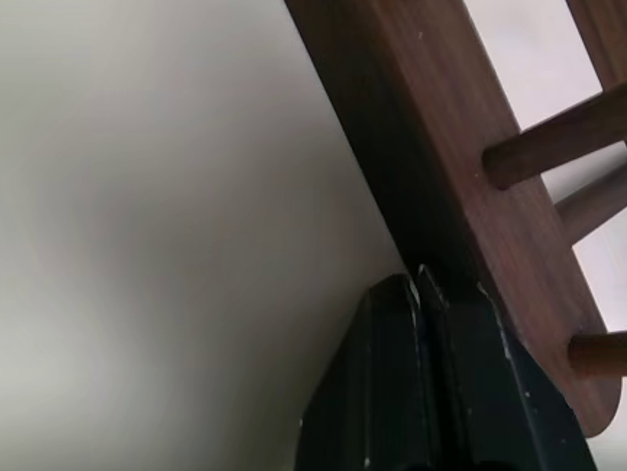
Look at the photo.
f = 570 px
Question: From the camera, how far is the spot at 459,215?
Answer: About 9.4 cm.

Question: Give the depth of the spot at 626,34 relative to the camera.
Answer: About 15.6 cm.

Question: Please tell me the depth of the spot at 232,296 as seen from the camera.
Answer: About 9.0 cm.

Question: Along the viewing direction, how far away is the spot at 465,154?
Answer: About 9.7 cm.

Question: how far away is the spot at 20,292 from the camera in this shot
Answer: About 7.8 cm.

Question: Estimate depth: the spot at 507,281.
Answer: About 9.5 cm.

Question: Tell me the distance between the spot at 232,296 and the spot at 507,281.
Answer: About 4.6 cm.

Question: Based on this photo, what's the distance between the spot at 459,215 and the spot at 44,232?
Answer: About 6.3 cm.

